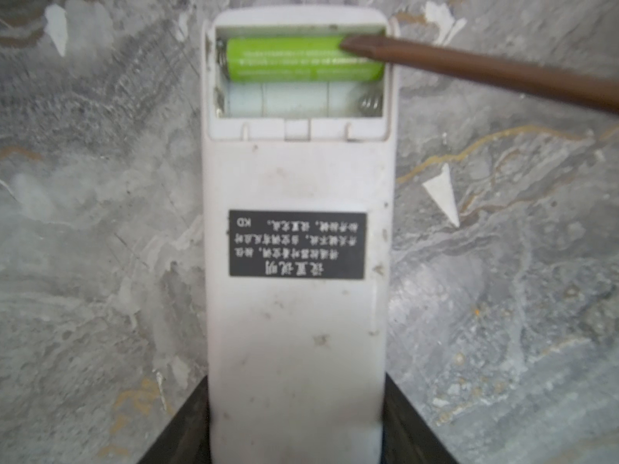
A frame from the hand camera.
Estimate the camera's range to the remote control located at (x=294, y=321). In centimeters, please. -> 7.1
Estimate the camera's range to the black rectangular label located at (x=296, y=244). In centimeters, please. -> 7.0
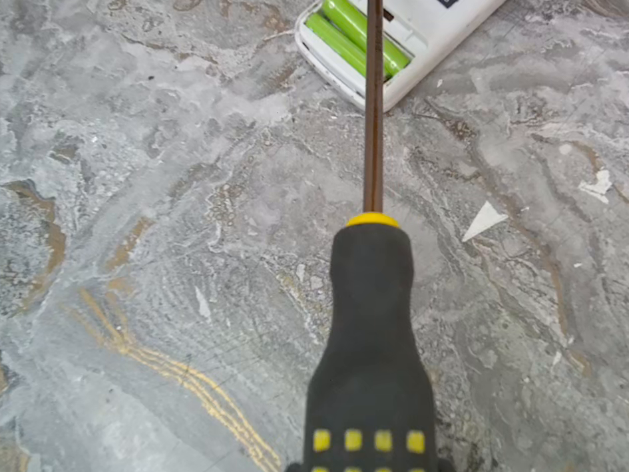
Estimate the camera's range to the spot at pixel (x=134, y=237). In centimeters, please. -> 18.5
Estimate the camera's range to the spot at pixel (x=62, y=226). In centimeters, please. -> 19.1
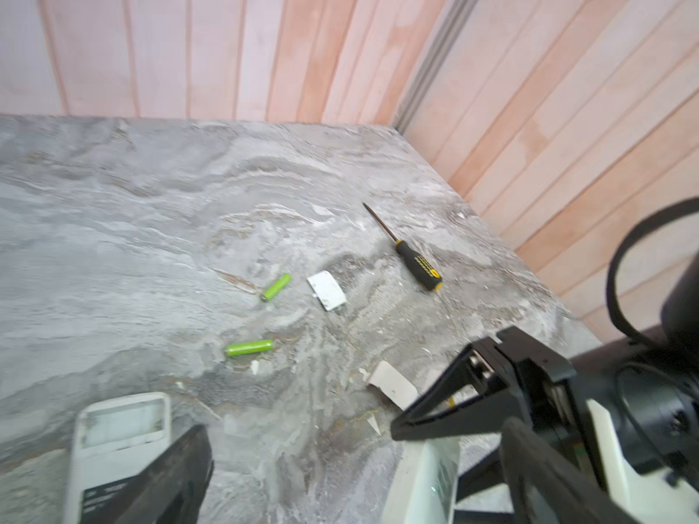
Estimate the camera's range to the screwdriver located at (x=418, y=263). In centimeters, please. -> 45.1
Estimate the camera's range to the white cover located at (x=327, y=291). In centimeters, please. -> 36.8
